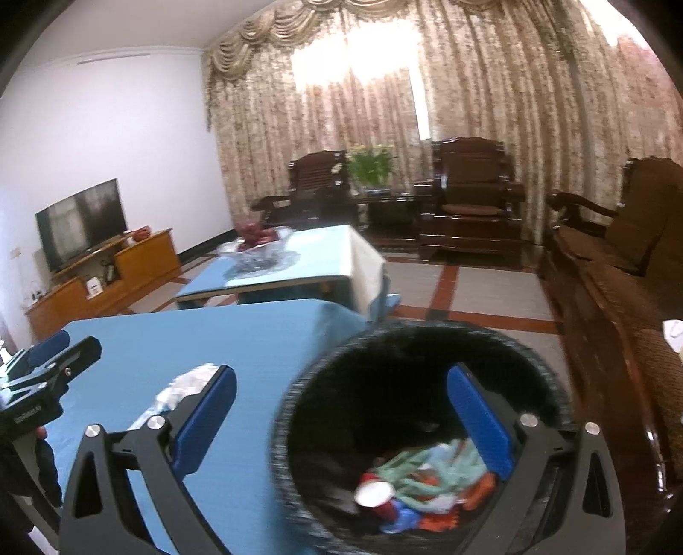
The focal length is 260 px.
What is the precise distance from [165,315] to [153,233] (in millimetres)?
2835

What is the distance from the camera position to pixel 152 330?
540 millimetres

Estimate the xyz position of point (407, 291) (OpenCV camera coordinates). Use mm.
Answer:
(404, 5, 1577)

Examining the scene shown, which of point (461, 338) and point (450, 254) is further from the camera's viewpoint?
point (450, 254)

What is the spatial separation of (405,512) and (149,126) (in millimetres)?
4190

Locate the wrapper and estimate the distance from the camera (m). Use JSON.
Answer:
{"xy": [187, 384], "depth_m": 0.295}

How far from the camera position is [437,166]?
212.1cm

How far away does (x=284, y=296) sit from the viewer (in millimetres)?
705

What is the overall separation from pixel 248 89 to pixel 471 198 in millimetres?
3231

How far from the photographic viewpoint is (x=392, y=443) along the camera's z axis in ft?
1.311

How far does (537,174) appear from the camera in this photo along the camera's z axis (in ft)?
5.798

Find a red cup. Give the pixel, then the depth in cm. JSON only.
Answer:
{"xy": [375, 495], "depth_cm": 28.7}

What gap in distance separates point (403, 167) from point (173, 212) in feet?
9.747

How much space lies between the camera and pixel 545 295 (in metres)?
1.242

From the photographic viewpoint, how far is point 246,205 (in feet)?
11.901

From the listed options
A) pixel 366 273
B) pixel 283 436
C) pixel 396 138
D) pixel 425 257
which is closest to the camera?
pixel 283 436

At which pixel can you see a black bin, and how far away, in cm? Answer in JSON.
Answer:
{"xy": [409, 427], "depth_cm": 39.6}

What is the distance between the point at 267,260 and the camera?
0.788 m

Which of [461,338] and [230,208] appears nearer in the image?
[461,338]

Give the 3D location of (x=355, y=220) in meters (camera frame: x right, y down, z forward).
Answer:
(0.138, -0.710, 2.564)
